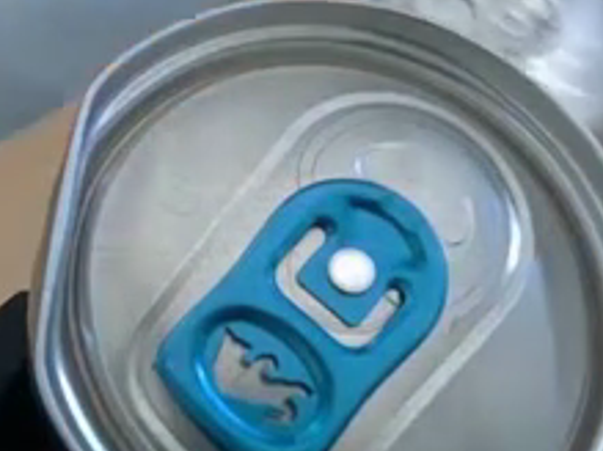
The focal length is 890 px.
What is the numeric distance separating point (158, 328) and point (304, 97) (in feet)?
0.089

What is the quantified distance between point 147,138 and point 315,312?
2.3 centimetres

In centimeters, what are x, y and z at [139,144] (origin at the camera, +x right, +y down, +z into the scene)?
(-1.6, -0.8, 8.4)

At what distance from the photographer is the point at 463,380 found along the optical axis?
0.268ft

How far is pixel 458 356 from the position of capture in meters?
0.082

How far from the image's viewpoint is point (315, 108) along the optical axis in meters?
0.088

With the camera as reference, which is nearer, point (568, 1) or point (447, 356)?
point (447, 356)

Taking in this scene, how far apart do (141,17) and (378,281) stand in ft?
4.624

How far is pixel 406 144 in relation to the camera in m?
0.088

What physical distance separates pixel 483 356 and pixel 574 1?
0.305ft

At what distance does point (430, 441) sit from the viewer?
80mm

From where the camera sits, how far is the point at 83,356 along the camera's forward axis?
7.6 cm

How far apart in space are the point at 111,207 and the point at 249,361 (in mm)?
19

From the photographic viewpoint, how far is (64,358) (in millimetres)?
76

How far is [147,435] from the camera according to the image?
75mm

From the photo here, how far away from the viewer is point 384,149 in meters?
0.087

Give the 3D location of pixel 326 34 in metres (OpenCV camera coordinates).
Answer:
(0.002, -0.019, 0.090)

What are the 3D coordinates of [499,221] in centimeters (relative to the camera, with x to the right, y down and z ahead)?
(1.8, -0.1, 8.7)
